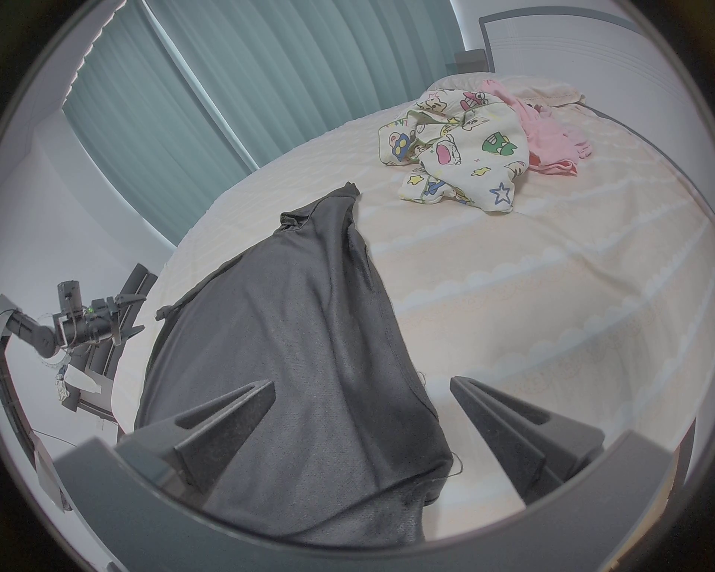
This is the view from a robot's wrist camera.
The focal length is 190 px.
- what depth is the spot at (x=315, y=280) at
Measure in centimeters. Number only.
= 22
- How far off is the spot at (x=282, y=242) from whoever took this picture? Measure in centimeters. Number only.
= 30
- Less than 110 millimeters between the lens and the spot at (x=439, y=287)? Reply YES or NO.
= NO
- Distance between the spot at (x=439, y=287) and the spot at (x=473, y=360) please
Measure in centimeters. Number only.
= 7
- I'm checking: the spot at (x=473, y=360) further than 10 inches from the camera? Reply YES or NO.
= NO
